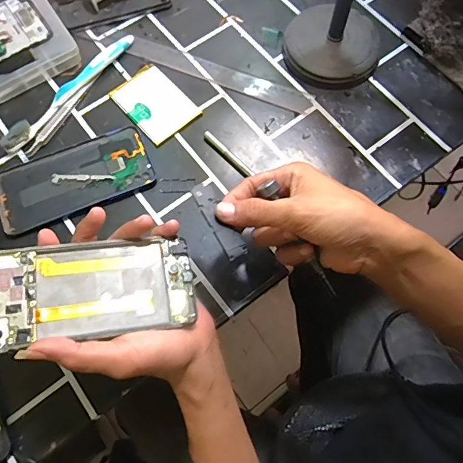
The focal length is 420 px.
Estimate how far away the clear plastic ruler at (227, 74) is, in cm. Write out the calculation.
Opposite edges: (131, 45), (311, 106)
Physical size: about 21.2 cm
Size in the image = sqrt((311 - 131)^2 + (106 - 45)^2) = 190 px
Depth = focal length * physical size / size in the image = 420 * 21.2 / 190 = 46.9 cm
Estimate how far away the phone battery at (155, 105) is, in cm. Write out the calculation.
Opposite edges: (131, 77), (181, 129)
Physical size: about 7.7 cm
Size in the image = sqrt((181 - 131)^2 + (129 - 77)^2) = 72 px
Depth = focal length * physical size / size in the image = 420 * 7.7 / 72 = 44.9 cm
